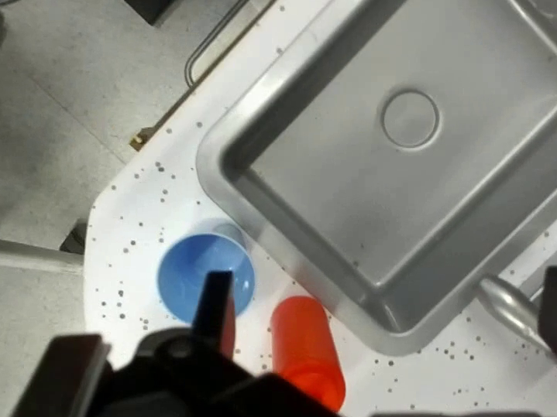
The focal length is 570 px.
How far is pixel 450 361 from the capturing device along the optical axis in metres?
0.333

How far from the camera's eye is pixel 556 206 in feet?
1.048

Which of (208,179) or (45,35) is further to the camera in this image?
(45,35)

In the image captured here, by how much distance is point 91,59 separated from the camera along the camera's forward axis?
85.4 cm

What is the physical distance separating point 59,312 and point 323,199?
677 mm

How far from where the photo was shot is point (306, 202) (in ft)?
1.237

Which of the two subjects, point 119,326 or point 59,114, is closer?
point 119,326

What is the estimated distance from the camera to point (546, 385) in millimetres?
338

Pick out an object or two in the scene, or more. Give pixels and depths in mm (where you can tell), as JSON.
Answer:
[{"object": "sink", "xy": [444, 171], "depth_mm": 371}, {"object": "counter", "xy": [452, 379], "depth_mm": 335}, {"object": "sauce bottle", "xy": [304, 340]}]

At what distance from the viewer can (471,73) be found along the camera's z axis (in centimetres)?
36.2

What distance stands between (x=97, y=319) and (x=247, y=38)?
0.187 meters

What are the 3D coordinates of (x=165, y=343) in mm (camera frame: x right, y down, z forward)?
(-23, 27, 114)

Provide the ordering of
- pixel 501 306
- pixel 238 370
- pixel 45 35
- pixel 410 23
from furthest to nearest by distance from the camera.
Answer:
pixel 45 35, pixel 410 23, pixel 501 306, pixel 238 370

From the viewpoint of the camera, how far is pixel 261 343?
0.348 meters

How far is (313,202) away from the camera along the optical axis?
37.7 cm

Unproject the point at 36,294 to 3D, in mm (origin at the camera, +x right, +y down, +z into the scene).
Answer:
(-381, 136, 907)

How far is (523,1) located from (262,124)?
180 millimetres

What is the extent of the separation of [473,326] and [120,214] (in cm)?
21.7
